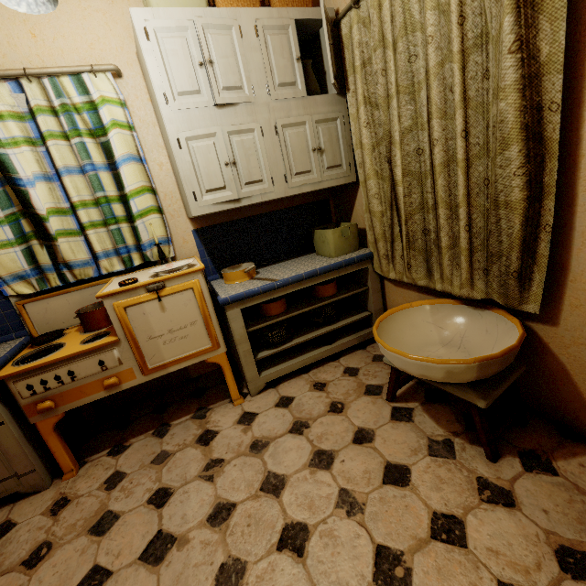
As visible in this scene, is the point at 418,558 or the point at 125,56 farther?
the point at 125,56

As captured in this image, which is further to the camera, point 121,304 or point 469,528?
point 121,304

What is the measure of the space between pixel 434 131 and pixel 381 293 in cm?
128

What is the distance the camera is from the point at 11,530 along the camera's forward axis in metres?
1.56

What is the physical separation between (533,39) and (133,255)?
2.43 metres

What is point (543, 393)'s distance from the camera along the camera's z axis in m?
1.52

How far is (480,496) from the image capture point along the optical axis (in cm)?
125

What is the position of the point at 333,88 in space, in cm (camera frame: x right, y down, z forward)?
(30, -150, 215)

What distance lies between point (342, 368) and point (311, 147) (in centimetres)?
168

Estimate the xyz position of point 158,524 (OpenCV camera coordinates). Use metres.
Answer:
(-0.65, 1.13, 1.43)

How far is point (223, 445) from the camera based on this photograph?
1.82 m

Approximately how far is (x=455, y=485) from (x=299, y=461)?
75 cm

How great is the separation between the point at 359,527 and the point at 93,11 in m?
3.26

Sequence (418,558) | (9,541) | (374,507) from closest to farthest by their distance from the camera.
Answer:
(418,558), (374,507), (9,541)

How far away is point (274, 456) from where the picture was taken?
166 cm

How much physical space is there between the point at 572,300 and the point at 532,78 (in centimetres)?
91

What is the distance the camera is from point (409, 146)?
1.67 meters

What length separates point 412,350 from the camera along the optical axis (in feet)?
5.61

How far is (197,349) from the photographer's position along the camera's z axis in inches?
77.0

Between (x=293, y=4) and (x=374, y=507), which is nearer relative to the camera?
(x=374, y=507)

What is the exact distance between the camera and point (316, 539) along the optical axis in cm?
122

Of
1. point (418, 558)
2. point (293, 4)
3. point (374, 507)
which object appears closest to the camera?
point (418, 558)

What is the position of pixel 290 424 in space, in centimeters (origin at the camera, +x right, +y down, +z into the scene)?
(-1, 84, 187)
